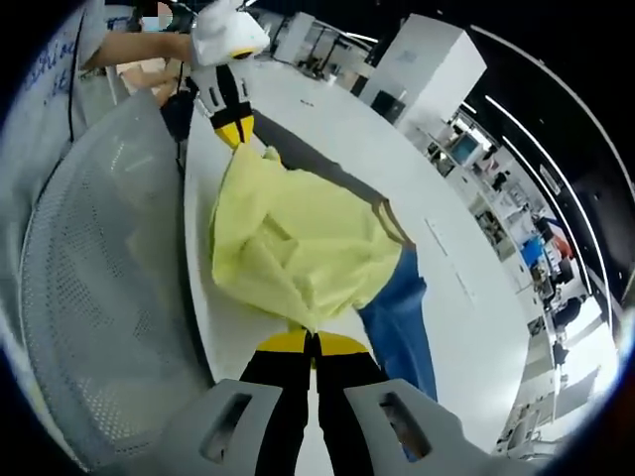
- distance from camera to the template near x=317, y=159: 48.2 cm
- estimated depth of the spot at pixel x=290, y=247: 29.2 cm
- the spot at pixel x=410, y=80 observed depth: 206.7 cm
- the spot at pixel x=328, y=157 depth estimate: 51.3 cm
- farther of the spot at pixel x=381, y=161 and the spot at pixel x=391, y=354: the spot at pixel x=381, y=161
